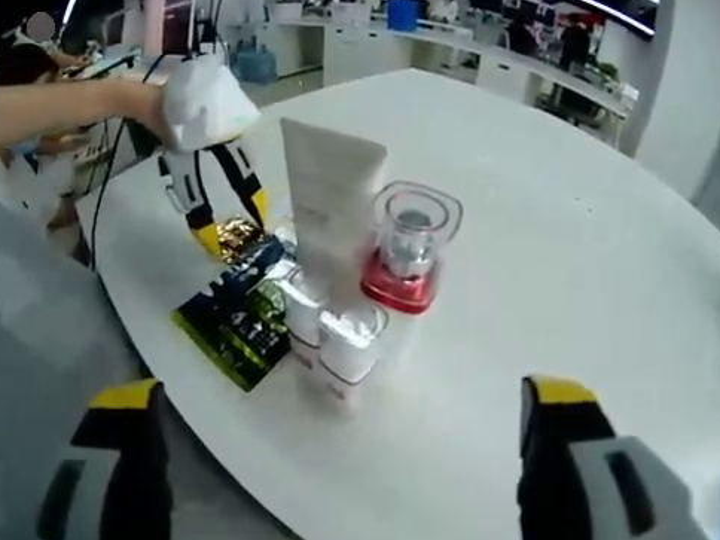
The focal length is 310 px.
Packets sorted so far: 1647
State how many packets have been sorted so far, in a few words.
1647 packets

Compared with the spot near [232, 316], is pixel [128, 173] closer to the camera?
No.

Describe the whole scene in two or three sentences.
A white table holds a tall pale tube, a clear container with a red base, two small white containers with shiny tops and some shiny packets. Black and yellow gripper jaws are at the bottom of the view, and a person's hand holds another gripper with yellow tips over the packets. Behind the table is a busy room with long white counters and people.

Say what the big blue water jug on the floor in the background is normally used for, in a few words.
Holding drinking water

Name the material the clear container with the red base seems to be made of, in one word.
Plastic

Is the white tube near [330, 216] farther from the camera than the gold sachet near [232, 243]?
No.

